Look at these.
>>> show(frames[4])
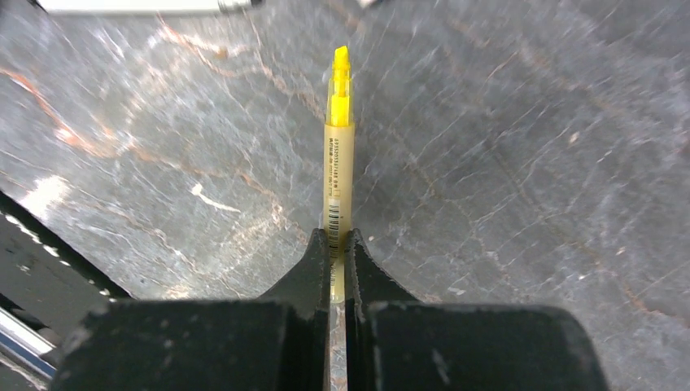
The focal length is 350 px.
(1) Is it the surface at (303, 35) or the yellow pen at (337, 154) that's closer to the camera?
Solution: the yellow pen at (337, 154)
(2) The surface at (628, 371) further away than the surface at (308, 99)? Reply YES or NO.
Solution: YES
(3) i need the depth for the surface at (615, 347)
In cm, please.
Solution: around 20.9 centimeters
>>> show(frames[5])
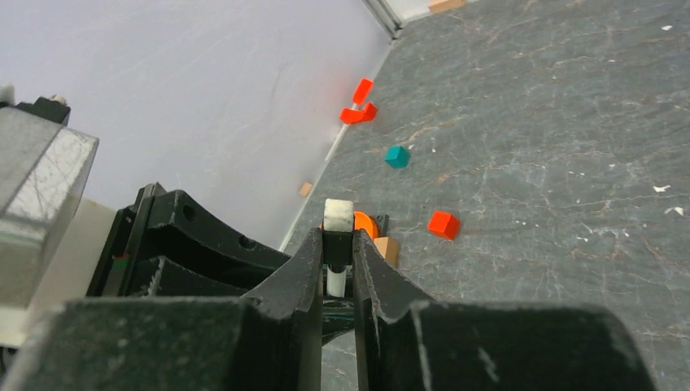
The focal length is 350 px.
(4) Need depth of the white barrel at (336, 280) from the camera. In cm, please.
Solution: around 16.5 centimeters
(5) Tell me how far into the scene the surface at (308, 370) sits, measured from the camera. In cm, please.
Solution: around 7.2 centimeters
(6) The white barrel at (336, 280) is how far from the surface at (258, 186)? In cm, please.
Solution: around 56.1 centimeters
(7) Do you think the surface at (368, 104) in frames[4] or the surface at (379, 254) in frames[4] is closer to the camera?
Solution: the surface at (368, 104) in frames[4]
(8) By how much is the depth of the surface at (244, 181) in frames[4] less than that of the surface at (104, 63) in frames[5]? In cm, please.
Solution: 34.7 centimeters
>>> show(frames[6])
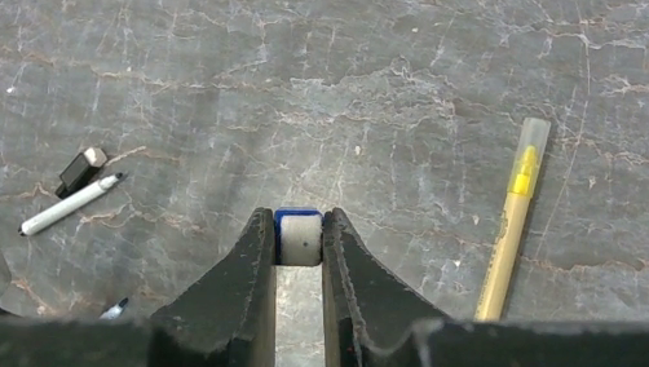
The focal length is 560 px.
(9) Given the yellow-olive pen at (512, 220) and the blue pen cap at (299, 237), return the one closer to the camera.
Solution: the blue pen cap
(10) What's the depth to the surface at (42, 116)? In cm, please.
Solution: around 38.4 centimeters
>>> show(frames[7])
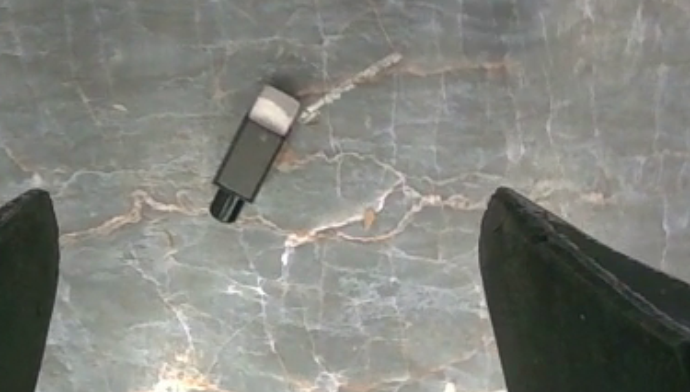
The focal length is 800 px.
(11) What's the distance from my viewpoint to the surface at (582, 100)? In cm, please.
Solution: around 21.1 centimeters
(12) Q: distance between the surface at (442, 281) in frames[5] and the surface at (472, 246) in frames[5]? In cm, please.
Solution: around 5.5 centimeters
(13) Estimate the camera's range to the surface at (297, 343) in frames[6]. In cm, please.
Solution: around 30.8 centimeters
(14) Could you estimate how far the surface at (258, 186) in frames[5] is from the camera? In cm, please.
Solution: around 69.8 centimeters
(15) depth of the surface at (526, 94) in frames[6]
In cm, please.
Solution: around 28.7 centimeters
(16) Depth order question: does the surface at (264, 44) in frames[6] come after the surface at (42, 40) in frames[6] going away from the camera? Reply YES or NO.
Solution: NO
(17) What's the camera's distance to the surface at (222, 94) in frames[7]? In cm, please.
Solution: around 22.2 centimeters
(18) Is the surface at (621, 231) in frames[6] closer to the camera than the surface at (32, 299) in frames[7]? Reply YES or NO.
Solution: NO
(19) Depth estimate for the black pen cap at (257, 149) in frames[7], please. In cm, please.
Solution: around 21.4 centimeters
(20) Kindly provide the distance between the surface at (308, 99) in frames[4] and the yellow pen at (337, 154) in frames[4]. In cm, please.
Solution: around 4.3 centimeters
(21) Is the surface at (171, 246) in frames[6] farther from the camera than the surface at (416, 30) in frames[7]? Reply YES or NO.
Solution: YES
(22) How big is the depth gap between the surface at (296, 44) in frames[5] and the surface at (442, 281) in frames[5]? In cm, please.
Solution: around 28.7 centimeters
